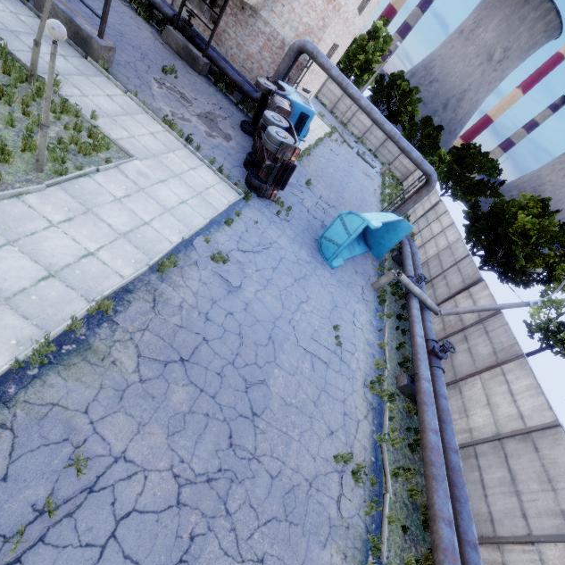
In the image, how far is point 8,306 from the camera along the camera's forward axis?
17.2 ft

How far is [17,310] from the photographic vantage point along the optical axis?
17.4ft

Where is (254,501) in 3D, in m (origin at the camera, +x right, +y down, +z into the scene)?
(-0.57, 4.53, 5.92)

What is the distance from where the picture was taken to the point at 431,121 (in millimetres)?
40782

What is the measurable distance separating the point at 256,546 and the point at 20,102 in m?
12.6

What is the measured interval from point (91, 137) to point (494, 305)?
58.6 ft

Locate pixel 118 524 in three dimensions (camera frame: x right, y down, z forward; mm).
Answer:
(-2602, 3835, 4521)

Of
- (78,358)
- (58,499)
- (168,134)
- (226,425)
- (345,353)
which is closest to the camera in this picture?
(58,499)

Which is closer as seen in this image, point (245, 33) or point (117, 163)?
point (117, 163)

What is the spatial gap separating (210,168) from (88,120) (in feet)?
14.4

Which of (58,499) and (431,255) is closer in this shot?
(58,499)

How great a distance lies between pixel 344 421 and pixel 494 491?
5.62 m

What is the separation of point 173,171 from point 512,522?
15712mm

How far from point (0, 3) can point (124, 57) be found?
165 inches

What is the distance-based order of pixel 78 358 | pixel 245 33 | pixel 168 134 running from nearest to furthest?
pixel 78 358 → pixel 168 134 → pixel 245 33

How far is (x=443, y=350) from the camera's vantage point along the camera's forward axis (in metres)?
12.2

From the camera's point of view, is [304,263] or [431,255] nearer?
[304,263]

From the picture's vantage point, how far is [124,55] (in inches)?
527

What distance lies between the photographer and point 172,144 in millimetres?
11620

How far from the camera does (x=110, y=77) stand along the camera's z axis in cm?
1141

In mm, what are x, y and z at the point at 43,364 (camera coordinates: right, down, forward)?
(-4245, 1458, 5053)

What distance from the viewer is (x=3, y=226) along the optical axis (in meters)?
5.97

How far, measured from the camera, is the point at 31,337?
520 cm
